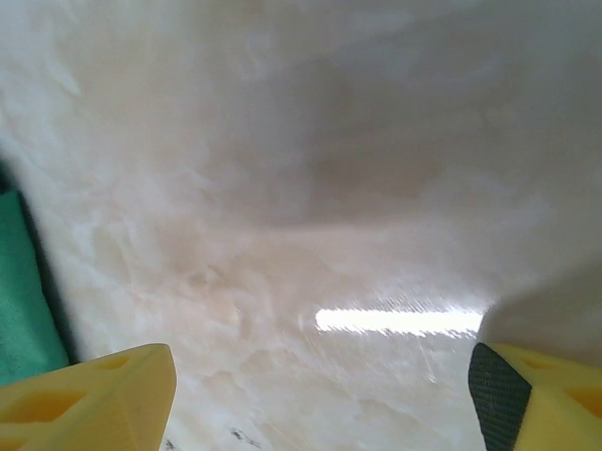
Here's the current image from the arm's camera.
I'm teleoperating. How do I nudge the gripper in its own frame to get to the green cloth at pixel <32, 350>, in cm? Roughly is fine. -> 14 centimetres left / 7 centimetres down / 7 centimetres forward
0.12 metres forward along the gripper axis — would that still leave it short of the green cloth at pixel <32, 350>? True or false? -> False
